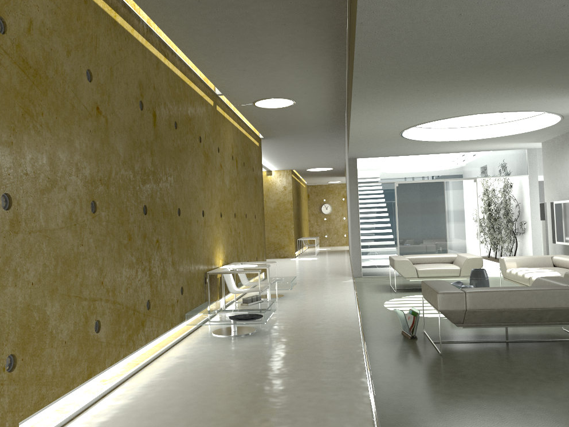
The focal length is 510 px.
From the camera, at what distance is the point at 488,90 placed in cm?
587

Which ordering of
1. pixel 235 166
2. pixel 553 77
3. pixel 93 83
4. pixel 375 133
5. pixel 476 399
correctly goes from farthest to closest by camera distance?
pixel 235 166 > pixel 375 133 > pixel 553 77 > pixel 93 83 > pixel 476 399

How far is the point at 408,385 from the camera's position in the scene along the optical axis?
12.6ft

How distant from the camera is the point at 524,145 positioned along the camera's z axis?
10615 millimetres

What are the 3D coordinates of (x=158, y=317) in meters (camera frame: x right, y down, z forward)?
(-1.25, 1.03, 5.05)

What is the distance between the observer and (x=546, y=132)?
29.6ft

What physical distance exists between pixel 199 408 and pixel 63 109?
89.5 inches

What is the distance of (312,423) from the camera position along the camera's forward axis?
3.20 m

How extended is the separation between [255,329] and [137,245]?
83.2 inches

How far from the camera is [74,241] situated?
3544 mm

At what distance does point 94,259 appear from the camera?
12.5 ft

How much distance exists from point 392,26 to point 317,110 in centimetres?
550

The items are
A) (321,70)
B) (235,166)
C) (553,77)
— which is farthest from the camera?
(235,166)

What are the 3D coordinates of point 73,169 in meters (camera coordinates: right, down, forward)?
(-1.49, -0.31, 3.57)

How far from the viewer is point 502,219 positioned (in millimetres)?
12501

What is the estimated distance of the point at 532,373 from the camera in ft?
13.2

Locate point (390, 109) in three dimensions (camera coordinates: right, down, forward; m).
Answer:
(1.38, -1.36, 6.62)

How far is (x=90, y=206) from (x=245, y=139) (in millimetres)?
6419

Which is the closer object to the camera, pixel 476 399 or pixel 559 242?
pixel 476 399

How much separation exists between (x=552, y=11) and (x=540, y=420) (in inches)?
110

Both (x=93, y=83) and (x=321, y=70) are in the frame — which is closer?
(x=93, y=83)

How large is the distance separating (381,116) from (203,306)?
3.51m

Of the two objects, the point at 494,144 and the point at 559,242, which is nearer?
the point at 559,242
